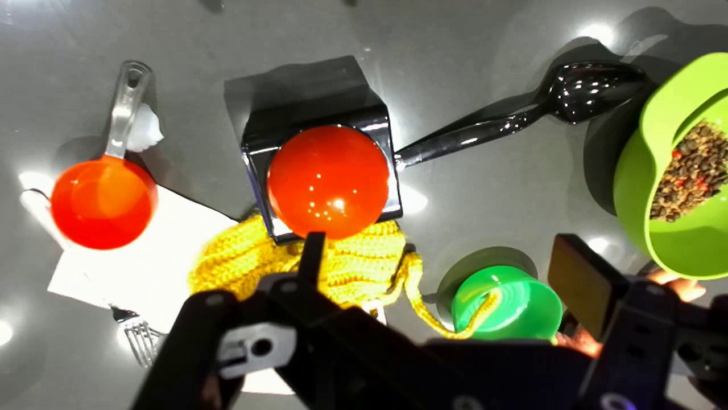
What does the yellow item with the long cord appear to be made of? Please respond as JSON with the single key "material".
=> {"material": "knitted yarn"}
Estimate how far from the lens the spot at pixel <190, 48> is. Roughly is fine.
=> The depth is 33cm.
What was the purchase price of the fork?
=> The photo does not show what the fork cost, so its price cannot be determined.
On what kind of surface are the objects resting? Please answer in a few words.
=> A shiny grey surface.
